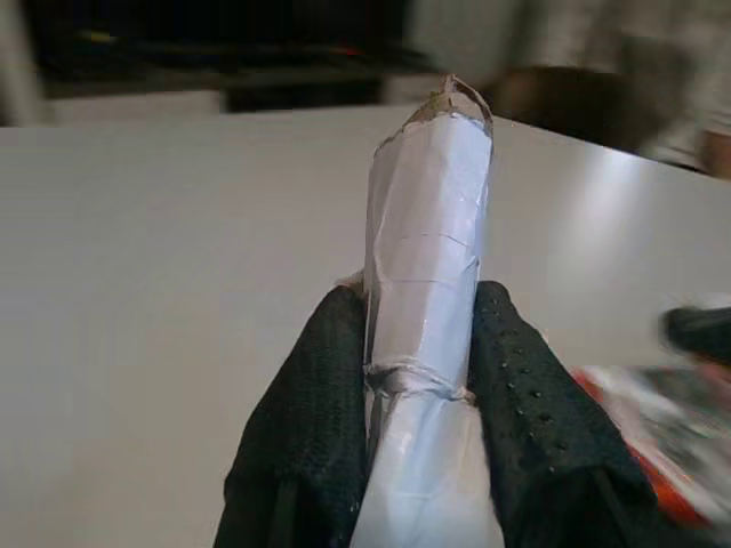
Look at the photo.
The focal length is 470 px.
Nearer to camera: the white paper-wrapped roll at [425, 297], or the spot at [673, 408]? The white paper-wrapped roll at [425, 297], I think.
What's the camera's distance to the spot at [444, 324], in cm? Around 6.9cm.
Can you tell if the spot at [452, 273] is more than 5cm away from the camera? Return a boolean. True
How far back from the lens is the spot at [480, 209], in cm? 8.6cm.
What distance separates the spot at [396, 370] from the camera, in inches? Depth: 2.6in.
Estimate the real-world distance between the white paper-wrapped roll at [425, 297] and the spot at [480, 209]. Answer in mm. Around 25mm.
